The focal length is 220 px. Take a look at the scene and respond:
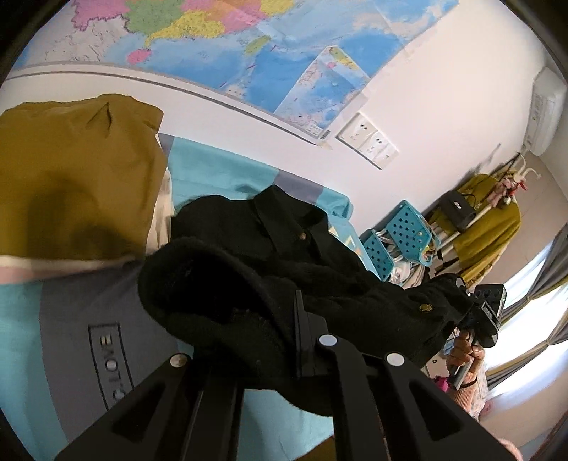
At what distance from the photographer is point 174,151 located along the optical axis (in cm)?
33.7

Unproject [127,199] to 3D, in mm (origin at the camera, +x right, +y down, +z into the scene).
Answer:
(-160, -47, 179)

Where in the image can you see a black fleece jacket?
(269, 262)

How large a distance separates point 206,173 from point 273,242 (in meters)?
0.19

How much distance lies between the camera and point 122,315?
7.05 inches

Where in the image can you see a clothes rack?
(477,218)

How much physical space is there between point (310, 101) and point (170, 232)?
1.151 ft

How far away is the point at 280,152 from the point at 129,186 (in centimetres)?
34.8

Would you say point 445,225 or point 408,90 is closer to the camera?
point 408,90

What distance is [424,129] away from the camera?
0.51m

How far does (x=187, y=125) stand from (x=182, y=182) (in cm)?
10.7

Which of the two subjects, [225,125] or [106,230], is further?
[225,125]

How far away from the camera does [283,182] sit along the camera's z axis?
1.703 feet

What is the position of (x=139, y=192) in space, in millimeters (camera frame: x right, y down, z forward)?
(-157, -57, 195)

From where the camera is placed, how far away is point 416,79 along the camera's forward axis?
345 millimetres

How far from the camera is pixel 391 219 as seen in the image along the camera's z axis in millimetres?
929

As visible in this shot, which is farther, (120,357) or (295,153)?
(295,153)

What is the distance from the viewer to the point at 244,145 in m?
0.41

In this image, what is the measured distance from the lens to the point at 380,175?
654 mm
